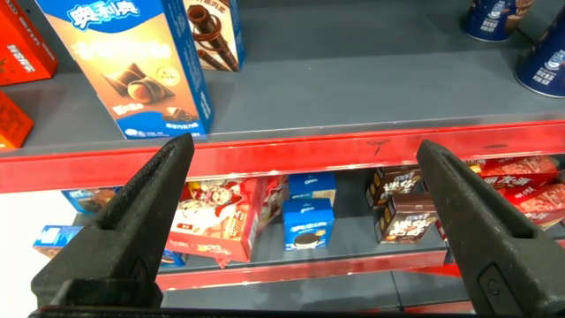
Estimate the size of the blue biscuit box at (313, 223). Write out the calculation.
Physical span ≈ 9.5 cm
Edges: (284, 225), (333, 222)
Apparent span = √((333 − 284)² + (225 − 222)²) = 49 px
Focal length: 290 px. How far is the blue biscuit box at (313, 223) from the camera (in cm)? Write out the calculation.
Depth = focal length × physical span / apparent span = 290 × 9.5 / 49 = 56.2 cm
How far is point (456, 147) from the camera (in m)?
0.327
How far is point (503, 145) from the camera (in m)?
0.328
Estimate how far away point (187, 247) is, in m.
0.469
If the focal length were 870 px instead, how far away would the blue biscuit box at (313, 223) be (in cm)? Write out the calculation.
Depth = focal length × physical span / apparent span = 870 × 9.5 / 49 = 168.7 cm
